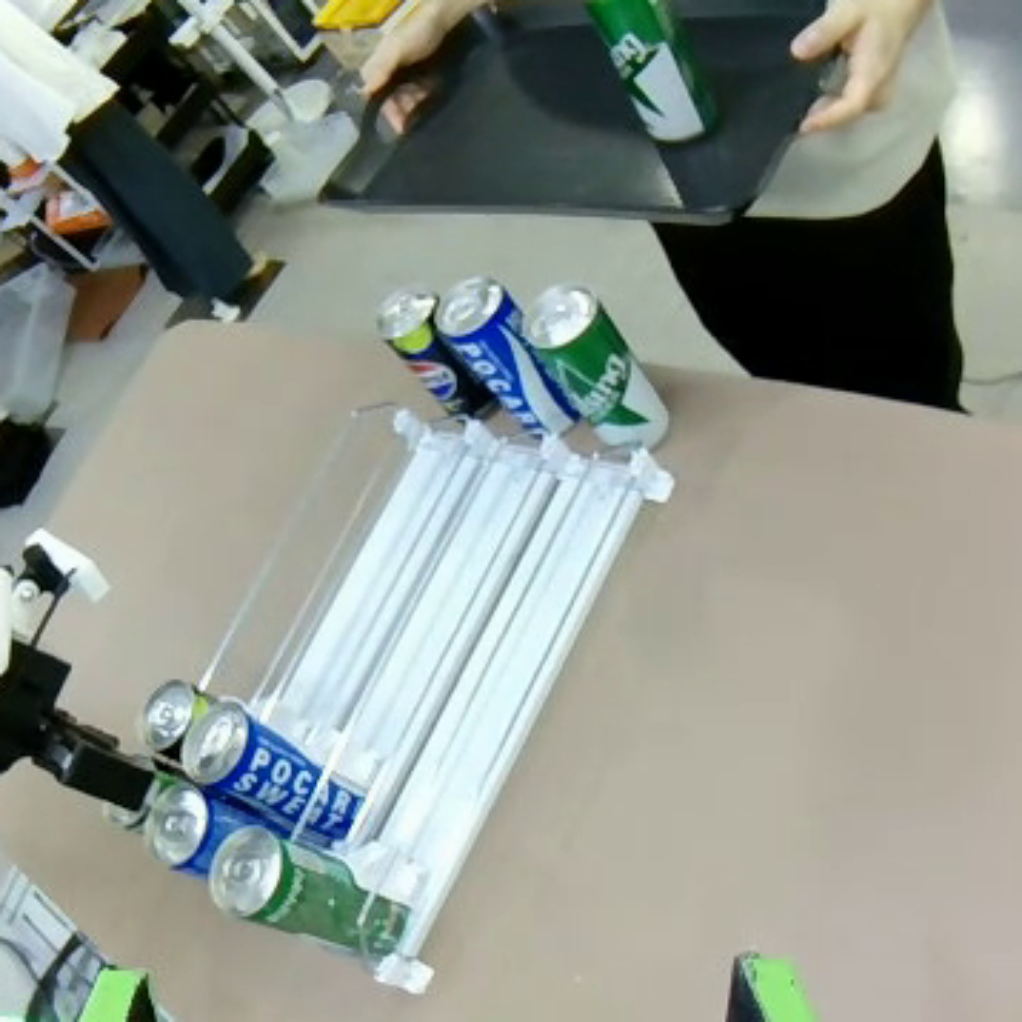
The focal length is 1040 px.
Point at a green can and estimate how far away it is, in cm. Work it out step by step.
Location: (289, 889)
Edge pixels: (292, 933), (325, 854)
Size in the image = sqrt((325 - 292)**2 + (933 - 854)**2) = 86 px
Physical size ~ 5.0 cm
Depth = focal length * physical size / size in the image = 1040 * 5.0 / 86 = 60.5 cm
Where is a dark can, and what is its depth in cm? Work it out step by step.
Location: (232, 755)
Edge pixels: (249, 810), (293, 747)
Size in the image = sqrt((293 - 249)**2 + (810 - 747)**2) = 77 px
Physical size ~ 4.8 cm
Depth = focal length * physical size / size in the image = 1040 * 4.8 / 77 = 64.8 cm
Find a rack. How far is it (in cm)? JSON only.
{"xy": [403, 663], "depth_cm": 74.3}
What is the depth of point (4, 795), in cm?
95.4
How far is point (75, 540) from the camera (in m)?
1.061
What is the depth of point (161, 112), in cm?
305.8
